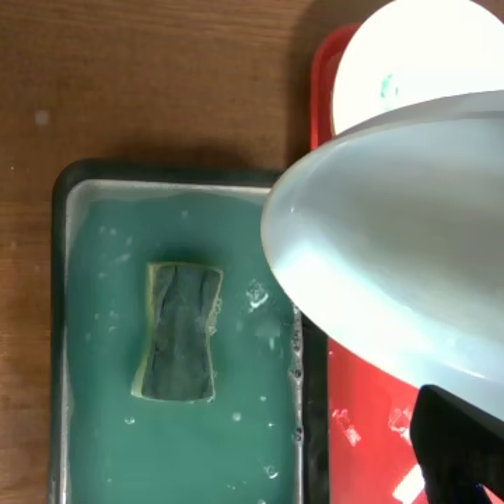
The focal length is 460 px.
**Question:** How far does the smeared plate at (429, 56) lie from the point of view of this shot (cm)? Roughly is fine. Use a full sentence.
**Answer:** The range from the camera to the smeared plate at (429, 56) is 39 cm.

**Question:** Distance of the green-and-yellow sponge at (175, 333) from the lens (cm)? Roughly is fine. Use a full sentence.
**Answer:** The green-and-yellow sponge at (175, 333) is at a depth of 29 cm.

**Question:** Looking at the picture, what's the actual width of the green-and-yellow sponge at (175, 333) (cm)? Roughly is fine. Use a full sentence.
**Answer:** A gripper closing on the green-and-yellow sponge at (175, 333) needs an opening of about 4 cm.

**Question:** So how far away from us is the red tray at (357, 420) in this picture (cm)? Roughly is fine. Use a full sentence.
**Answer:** The range from the camera to the red tray at (357, 420) is 36 cm.

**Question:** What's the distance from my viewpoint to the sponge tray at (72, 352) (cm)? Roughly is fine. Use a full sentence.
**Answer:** From the viewpoint of this photo, the sponge tray at (72, 352) is 31 cm away.

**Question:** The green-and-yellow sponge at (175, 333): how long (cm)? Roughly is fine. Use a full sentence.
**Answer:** The true length of the green-and-yellow sponge at (175, 333), not its pixel size, is 9 cm.

